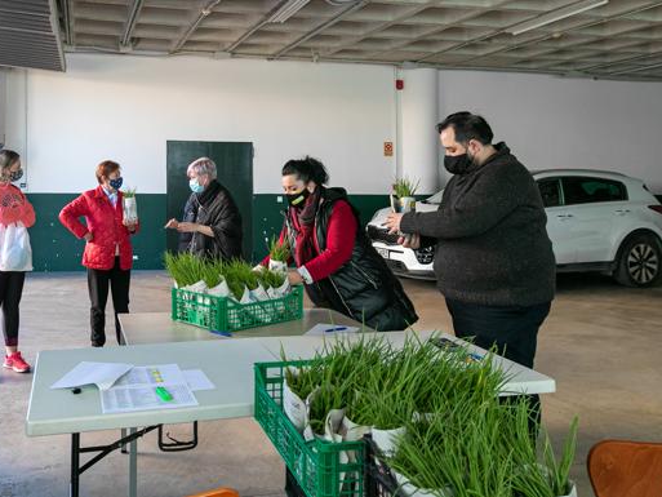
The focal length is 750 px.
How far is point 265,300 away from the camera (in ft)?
11.9

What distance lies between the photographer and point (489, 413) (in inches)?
57.7

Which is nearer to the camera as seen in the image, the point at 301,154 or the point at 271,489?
the point at 271,489

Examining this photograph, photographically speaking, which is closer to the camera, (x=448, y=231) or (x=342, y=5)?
(x=448, y=231)

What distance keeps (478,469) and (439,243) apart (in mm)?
2316

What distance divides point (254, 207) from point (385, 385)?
10674 mm

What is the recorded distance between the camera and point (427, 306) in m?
8.80

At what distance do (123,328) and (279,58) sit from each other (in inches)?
365

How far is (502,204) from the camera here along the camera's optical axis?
10.4 feet

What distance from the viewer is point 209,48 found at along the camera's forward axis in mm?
11478

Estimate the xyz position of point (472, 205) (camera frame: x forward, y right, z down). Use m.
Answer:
(3.19, 0.60, -0.18)

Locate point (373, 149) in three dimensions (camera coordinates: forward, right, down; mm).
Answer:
(12758, 718, -1680)

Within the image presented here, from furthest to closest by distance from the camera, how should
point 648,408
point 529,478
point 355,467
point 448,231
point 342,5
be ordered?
1. point 342,5
2. point 648,408
3. point 448,231
4. point 355,467
5. point 529,478

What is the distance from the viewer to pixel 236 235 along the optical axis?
5429 millimetres

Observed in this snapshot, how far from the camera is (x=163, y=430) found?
436 centimetres

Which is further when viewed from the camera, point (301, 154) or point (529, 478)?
point (301, 154)

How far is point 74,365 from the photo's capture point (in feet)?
8.41

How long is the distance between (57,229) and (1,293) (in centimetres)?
642

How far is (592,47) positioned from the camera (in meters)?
11.8

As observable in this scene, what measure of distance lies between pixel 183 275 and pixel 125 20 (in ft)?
23.2

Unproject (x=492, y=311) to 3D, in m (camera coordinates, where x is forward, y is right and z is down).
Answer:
(3.33, 0.71, 0.28)

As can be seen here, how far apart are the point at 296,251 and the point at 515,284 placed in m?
1.32

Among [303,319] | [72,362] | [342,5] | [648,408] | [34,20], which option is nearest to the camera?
[72,362]
